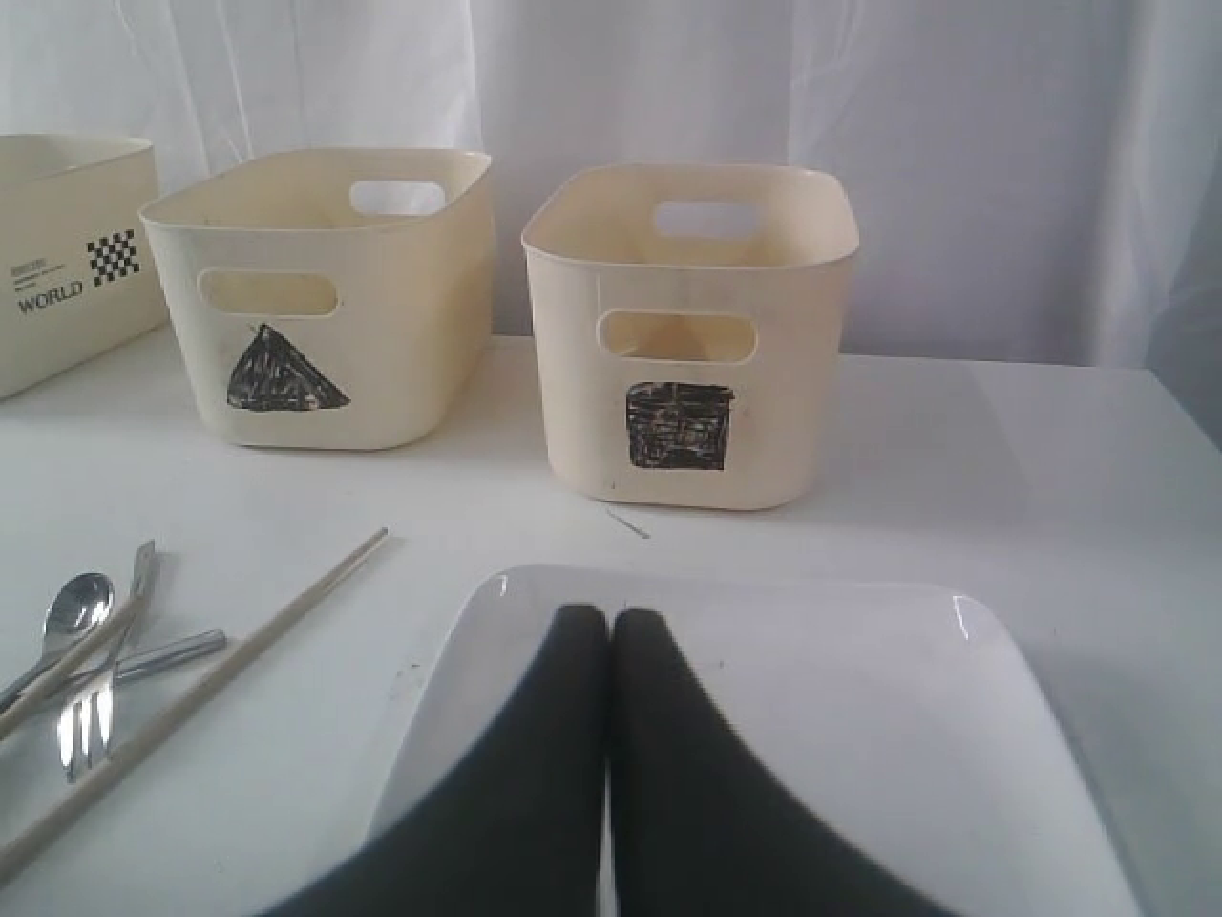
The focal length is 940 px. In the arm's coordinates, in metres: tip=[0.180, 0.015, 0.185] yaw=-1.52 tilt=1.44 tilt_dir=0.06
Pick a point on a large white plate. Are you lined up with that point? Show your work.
Large white plate: at (860, 726)
Where the gripper would land, going straight down: below the image
Gap right in the image ≈ 0.090 m
Gap up in the image ≈ 0.184 m
Image right, in the arm's axes = (cos(yaw), sin(yaw)) = (cos(-1.52), sin(-1.52)) = (0.051, -0.999)
Image up, in the arm's axes = (-sin(yaw), cos(yaw)) = (0.999, 0.051)
Move = gap right × image right + gap up × image up = 0.090 × (0.051, -0.999) + 0.184 × (0.999, 0.051) = (0.188, -0.081) m
New position = tip + move = (0.180, 0.015) + (0.188, -0.081) = (0.368, -0.066) m
Length of the move = √(0.188² + (-0.081)²) = 0.205 m
Lined up (within 0.02 m)? 0.205 ≥ 0.02, so no
